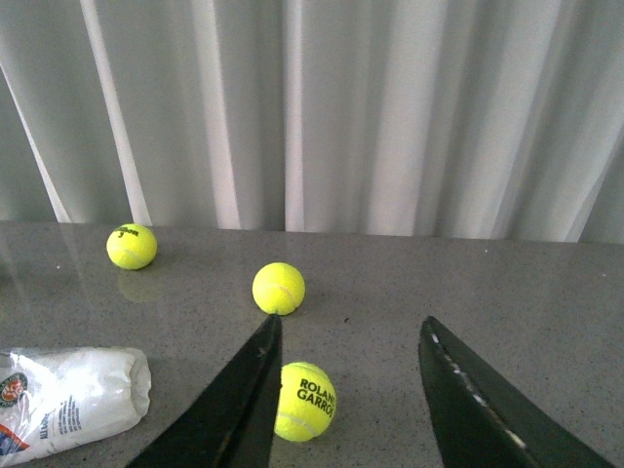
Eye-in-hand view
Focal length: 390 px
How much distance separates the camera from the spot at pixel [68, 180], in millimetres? 689 millimetres
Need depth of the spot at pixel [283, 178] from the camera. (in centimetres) 70.8 centimetres
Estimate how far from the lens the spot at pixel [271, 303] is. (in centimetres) 49.1 centimetres
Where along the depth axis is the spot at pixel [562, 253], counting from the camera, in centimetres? 68.3 centimetres
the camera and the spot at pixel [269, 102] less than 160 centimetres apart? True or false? True
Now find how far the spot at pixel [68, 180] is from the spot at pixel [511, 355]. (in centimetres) 75.3 centimetres
